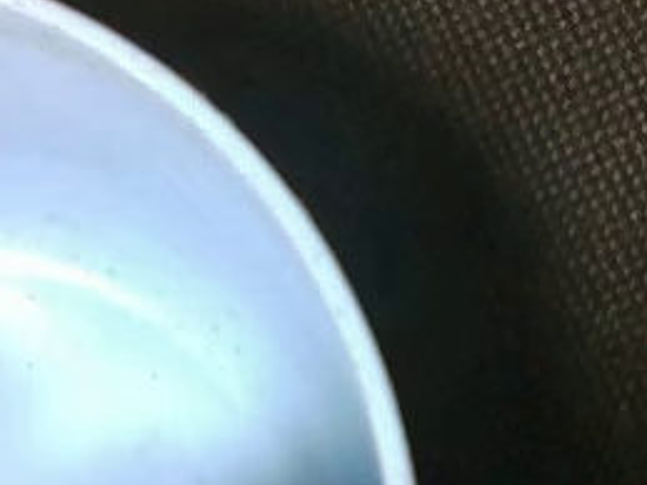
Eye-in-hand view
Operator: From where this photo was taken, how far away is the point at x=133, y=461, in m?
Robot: 0.166 metres.
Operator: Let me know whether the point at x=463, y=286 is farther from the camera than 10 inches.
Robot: No.
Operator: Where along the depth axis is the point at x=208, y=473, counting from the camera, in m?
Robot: 0.164 metres.
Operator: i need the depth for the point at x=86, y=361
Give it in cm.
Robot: 16.9 centimetres.
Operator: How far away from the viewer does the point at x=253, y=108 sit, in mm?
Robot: 177 millimetres.
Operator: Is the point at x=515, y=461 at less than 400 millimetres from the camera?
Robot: Yes.
